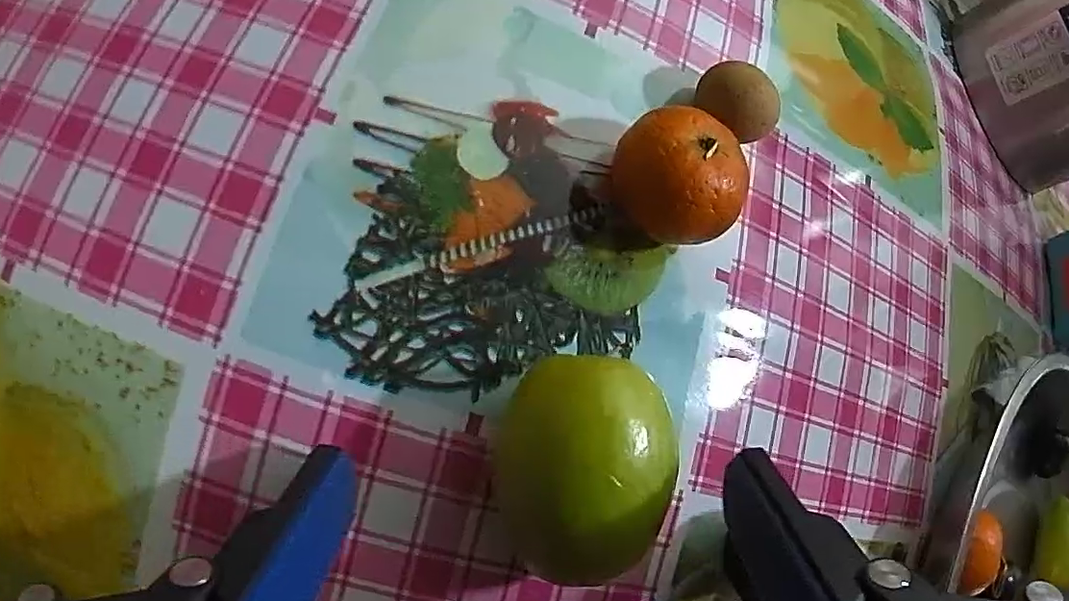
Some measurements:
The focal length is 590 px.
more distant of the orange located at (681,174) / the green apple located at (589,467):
orange
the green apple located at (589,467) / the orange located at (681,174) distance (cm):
7.1
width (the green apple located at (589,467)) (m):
0.038
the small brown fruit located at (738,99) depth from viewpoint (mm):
159
